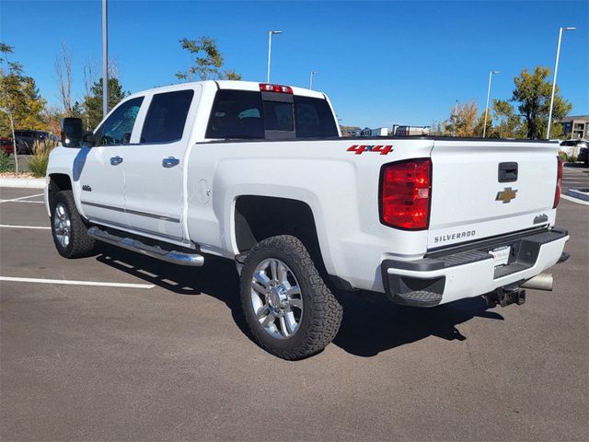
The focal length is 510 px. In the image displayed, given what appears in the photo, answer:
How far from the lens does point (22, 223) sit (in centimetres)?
932

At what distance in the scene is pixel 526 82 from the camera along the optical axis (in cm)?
4088

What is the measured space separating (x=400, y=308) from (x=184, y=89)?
294cm

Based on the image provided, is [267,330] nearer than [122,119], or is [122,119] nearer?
[267,330]

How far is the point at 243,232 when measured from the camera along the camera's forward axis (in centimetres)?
414

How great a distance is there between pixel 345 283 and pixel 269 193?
0.86 meters

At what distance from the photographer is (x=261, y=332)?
386 cm

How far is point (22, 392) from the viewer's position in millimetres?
3195

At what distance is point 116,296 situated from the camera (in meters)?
5.17

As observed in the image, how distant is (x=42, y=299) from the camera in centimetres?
500

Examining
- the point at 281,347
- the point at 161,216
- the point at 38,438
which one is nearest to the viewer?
the point at 38,438

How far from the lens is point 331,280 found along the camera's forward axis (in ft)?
11.4

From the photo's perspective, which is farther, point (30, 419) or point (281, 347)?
point (281, 347)

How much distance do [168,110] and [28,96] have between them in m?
17.0

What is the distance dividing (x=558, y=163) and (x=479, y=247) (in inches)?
52.2

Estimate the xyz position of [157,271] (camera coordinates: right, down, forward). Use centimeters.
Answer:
(-165, 61, 618)

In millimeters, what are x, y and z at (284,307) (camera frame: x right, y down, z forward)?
(-71, 629, 3738)

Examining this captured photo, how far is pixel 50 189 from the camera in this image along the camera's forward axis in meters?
6.82

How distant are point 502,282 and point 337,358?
129 centimetres

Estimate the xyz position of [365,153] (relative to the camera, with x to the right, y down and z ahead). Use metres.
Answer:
(0.43, -0.41, 3.06)

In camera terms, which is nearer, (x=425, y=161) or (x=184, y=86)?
(x=425, y=161)

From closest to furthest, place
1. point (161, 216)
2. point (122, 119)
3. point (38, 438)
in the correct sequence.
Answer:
point (38, 438) < point (161, 216) < point (122, 119)

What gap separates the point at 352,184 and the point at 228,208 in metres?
1.24
